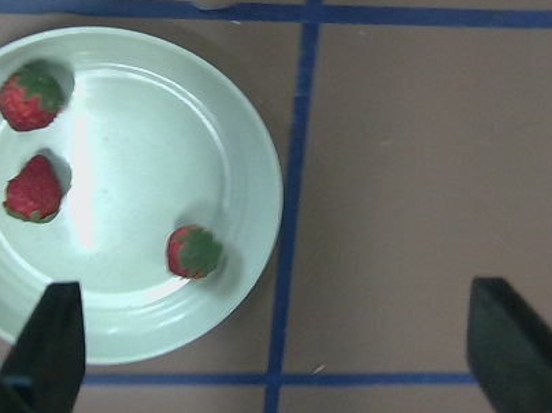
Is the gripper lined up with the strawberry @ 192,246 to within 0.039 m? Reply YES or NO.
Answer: NO.
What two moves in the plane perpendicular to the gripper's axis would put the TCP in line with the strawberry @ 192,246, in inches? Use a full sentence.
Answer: It's 1.4 in to the left and 2.3 in down in the gripper's frame.
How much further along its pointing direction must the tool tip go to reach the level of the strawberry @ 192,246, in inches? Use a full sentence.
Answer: Along the gripper's pointing direction, the strawberry @ 192,246 lies ahead of the fingertips by 7.2 in.
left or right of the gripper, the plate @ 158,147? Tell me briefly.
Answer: The plate @ 158,147 lies to the gripper's left.
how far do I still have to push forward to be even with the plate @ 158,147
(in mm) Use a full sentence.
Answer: The along-axis distance from the fingertips to the plate @ 158,147 works out to 197 mm.
